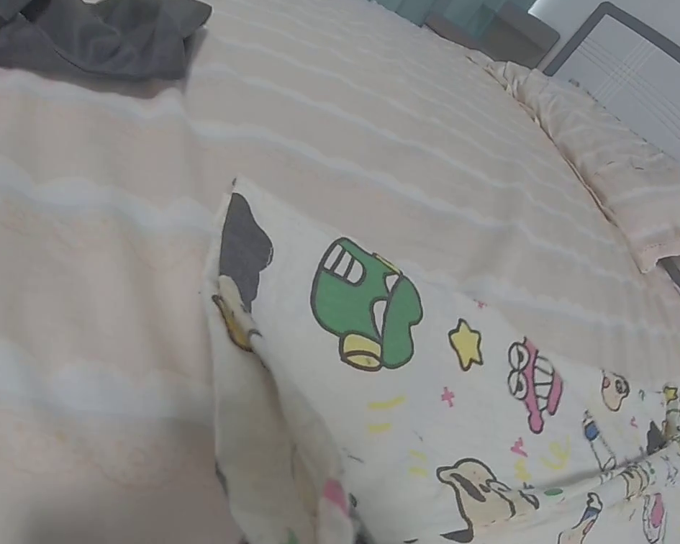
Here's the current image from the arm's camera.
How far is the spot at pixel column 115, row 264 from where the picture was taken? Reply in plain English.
The spot at pixel column 115, row 264 has a depth from the camera of 11.5 centimeters.
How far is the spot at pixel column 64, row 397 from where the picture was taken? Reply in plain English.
The spot at pixel column 64, row 397 has a depth from the camera of 8.3 centimeters.
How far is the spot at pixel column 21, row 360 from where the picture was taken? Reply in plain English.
The spot at pixel column 21, row 360 has a depth from the camera of 8.2 centimeters.
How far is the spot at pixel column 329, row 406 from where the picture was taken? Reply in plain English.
The spot at pixel column 329, row 406 has a depth from the camera of 11.8 centimeters.
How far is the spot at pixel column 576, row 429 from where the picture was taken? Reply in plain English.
The spot at pixel column 576, row 429 has a depth from the camera of 17.7 centimeters.
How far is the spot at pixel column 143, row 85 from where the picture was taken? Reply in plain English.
The spot at pixel column 143, row 85 has a depth from the camera of 18.5 centimeters.
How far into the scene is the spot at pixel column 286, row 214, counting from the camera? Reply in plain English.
The spot at pixel column 286, row 214 sits 15.7 centimeters from the camera.
